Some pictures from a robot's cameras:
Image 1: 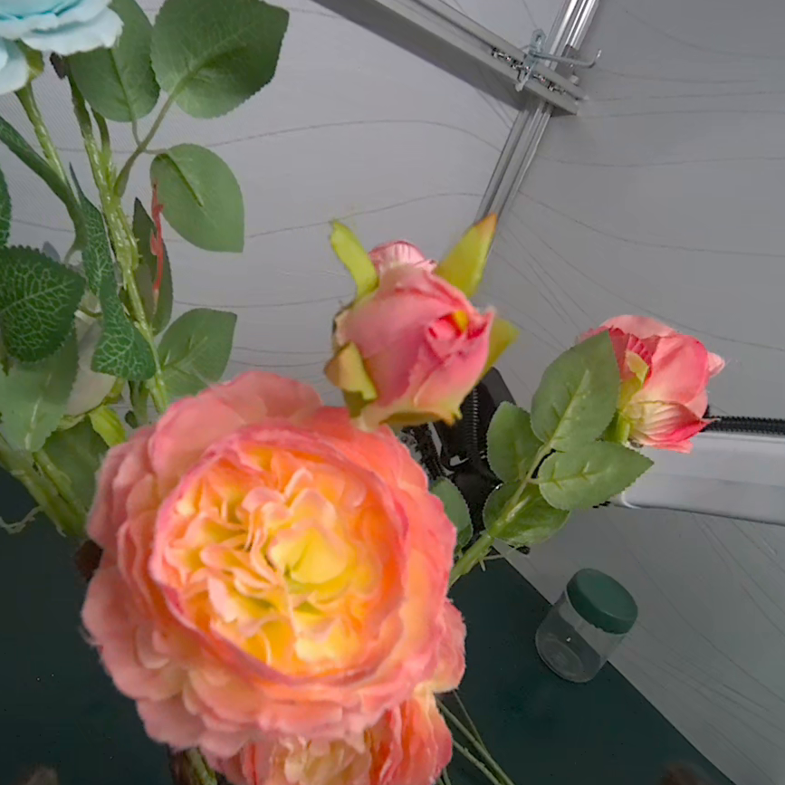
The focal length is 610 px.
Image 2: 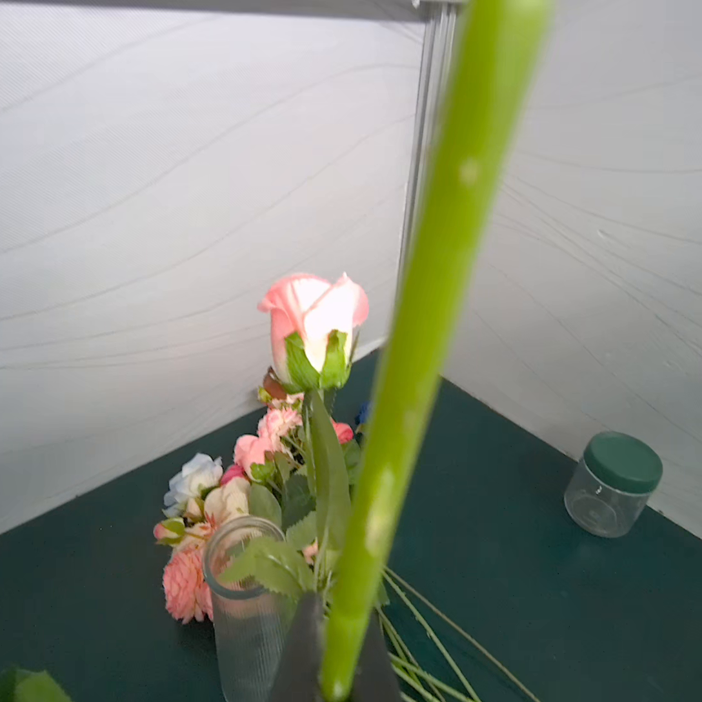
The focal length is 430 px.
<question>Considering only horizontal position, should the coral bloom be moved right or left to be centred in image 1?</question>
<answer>right</answer>
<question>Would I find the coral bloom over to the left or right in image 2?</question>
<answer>left</answer>
